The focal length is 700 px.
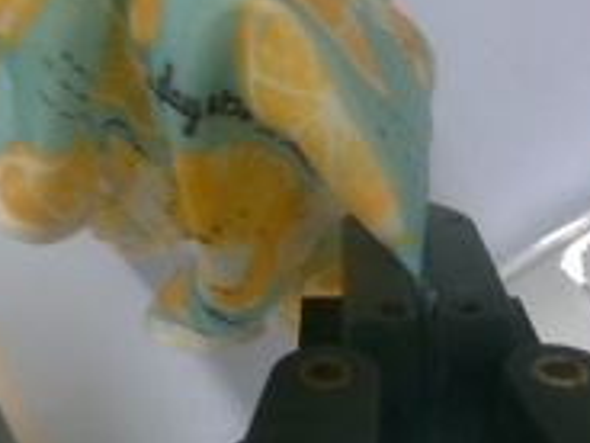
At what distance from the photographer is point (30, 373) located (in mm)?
369

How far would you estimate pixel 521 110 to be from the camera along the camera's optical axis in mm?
327

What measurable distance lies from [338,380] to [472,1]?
0.31 metres

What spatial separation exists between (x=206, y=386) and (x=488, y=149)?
17.8 cm

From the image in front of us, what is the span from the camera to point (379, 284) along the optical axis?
8.8cm

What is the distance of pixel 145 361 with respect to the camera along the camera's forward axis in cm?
35.3

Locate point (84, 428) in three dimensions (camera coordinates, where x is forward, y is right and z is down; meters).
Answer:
(0.357, -0.104, 0.104)

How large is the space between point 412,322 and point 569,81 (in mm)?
281

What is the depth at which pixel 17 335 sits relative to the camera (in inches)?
14.71

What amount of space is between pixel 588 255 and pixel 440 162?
8.1 cm

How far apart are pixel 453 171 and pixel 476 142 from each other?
0.058 feet

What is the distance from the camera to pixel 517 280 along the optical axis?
0.32m

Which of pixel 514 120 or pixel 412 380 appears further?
pixel 514 120

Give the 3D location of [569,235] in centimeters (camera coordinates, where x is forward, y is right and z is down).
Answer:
(30.1, 12.2, 0.6)

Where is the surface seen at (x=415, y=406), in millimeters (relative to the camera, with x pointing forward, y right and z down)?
(81, 14, 22)

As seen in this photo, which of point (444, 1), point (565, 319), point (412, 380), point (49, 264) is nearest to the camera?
point (412, 380)

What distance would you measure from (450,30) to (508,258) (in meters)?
0.12

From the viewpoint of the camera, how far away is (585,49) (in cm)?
32.3

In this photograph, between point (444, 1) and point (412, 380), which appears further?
point (444, 1)

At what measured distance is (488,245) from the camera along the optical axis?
32.2cm

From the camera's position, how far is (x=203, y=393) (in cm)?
34.4

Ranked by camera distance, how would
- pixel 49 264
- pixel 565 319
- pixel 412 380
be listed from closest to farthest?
pixel 412 380
pixel 565 319
pixel 49 264

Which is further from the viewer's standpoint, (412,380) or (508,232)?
(508,232)
